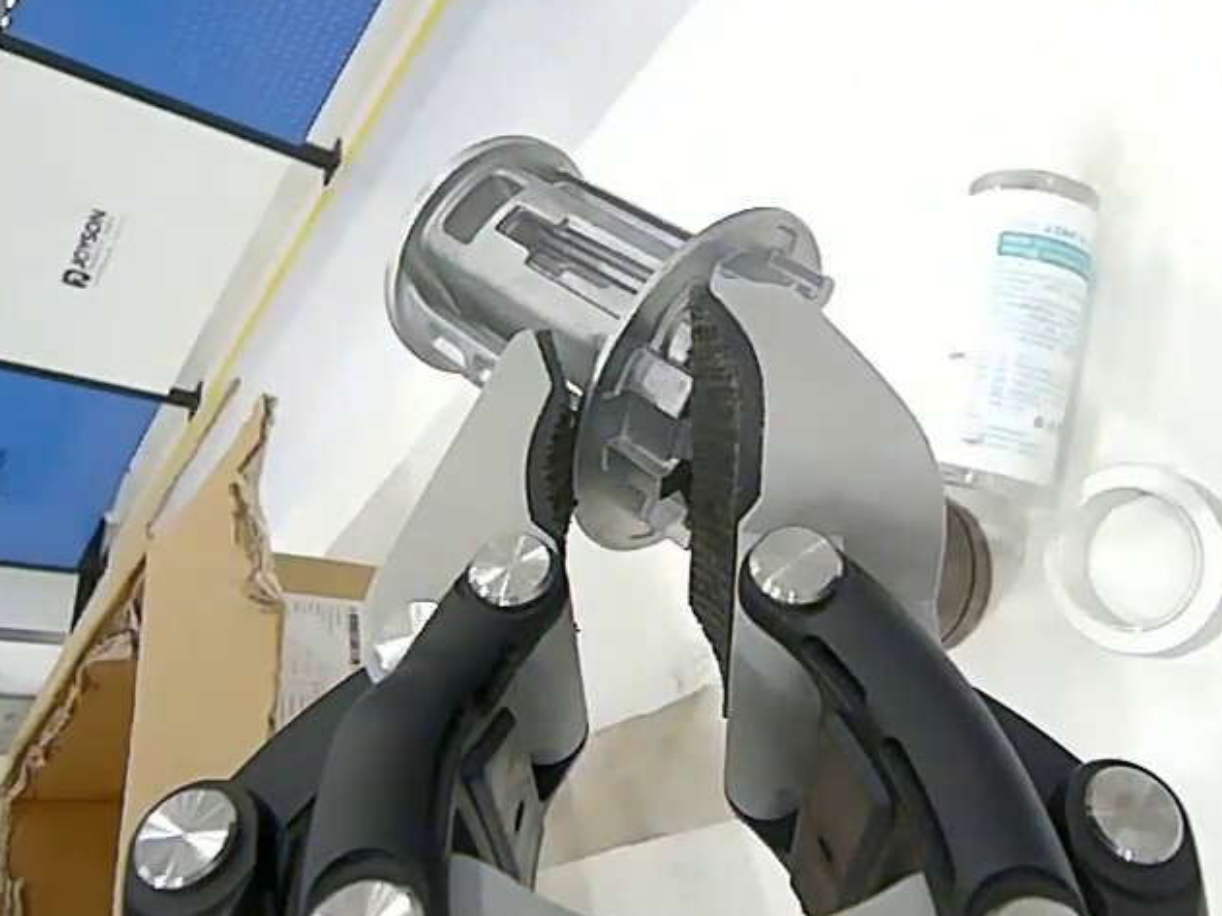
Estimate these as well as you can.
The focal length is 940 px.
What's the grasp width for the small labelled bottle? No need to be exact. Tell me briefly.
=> Looks like 3 cm.
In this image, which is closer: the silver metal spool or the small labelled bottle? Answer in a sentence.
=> The silver metal spool is closest.
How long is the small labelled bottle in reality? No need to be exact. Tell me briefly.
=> close to 9 cm
